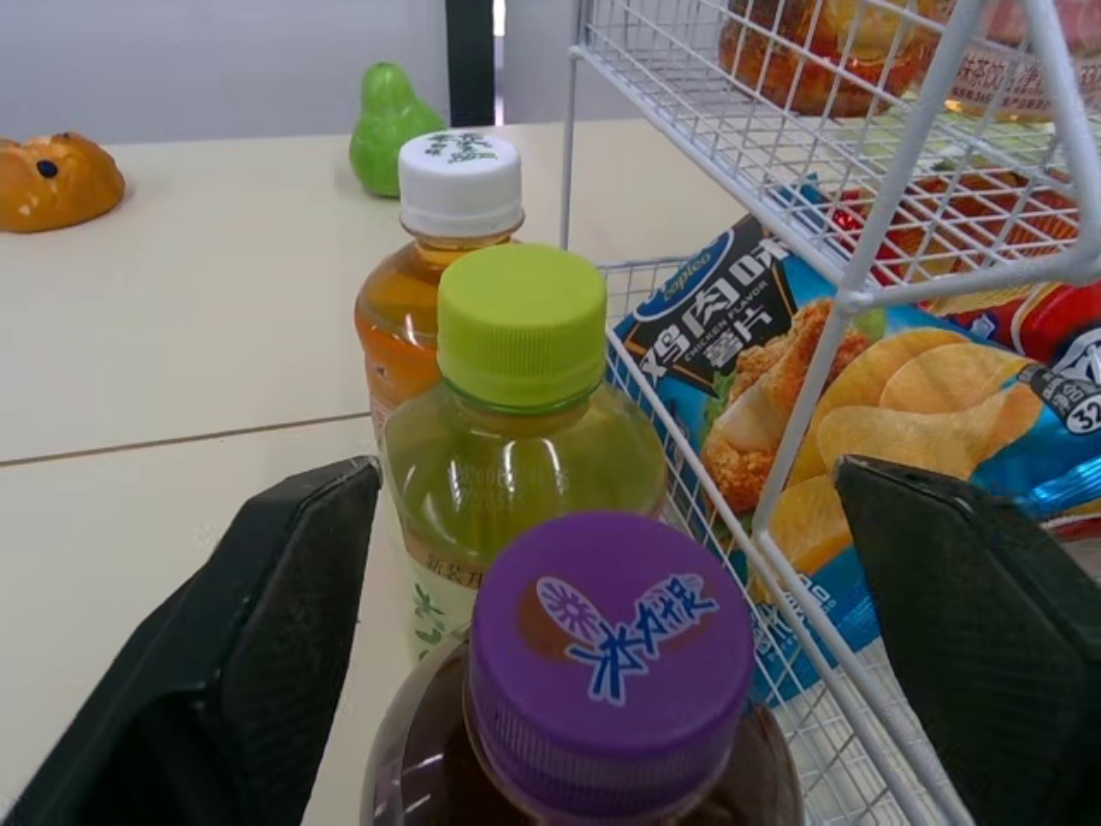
Input: Would the white screw cap located at (x=460, y=172) be too wide to fit between fingers spread 4 cm apart?
Output: No.
Input: To end up at the green pear toy located at (x=396, y=116), should the orange toy located at (x=59, y=181) be nudged left or right?
Output: Right.
Input: For the white screw cap located at (x=460, y=172) to reach the location of the green pear toy located at (x=396, y=116), what distances along the camera's left/right, up/down and forward/back are needed? No need to be exact.
Output: Left by 9 cm, up by 15 cm and forward by 31 cm.
Input: is the orange toy located at (x=59, y=181) farther from the camera than the white screw cap located at (x=460, y=172) or closer? one word please
Output: Farther.
